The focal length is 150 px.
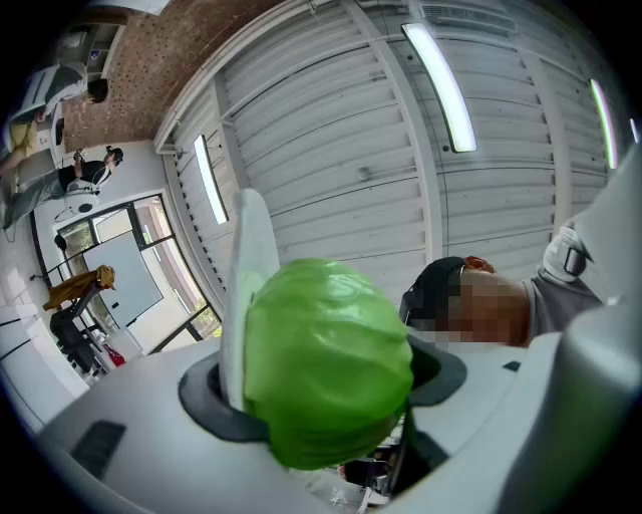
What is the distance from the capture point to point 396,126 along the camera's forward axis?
3.341 ft

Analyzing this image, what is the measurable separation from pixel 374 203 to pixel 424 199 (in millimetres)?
462

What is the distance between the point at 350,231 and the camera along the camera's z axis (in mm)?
1563

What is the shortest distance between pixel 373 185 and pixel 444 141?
80.8 centimetres

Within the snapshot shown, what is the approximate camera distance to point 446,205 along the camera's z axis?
45.62 inches

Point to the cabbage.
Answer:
[326,362]

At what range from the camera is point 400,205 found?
130.5 cm

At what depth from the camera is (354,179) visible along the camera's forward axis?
133.4 cm

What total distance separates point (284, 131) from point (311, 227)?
1103 millimetres

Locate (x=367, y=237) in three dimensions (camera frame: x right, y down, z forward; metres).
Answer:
(0.458, -0.202, 1.536)

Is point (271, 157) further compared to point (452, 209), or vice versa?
point (271, 157)

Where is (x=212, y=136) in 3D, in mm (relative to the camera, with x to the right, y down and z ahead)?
(-1580, -1712, 1497)

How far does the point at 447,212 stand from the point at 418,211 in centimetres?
29.8

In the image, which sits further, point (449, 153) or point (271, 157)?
point (271, 157)

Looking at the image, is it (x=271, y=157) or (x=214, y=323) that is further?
(x=214, y=323)

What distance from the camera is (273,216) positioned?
1.76 meters

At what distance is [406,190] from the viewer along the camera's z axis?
123.3 cm

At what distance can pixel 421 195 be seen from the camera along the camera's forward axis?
47.06 inches
